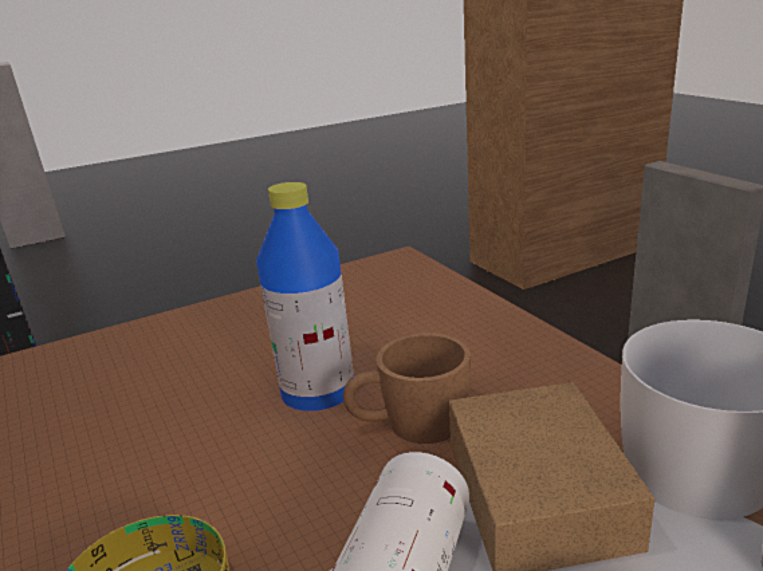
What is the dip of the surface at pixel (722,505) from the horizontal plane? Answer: 81 deg
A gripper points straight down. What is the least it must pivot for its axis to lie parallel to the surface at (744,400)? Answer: 7 deg
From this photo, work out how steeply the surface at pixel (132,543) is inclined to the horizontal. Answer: 85 deg
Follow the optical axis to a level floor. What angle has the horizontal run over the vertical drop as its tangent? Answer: 66 deg
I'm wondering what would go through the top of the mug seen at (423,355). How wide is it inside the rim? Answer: 66 mm
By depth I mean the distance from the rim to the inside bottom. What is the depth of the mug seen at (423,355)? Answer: 60 mm
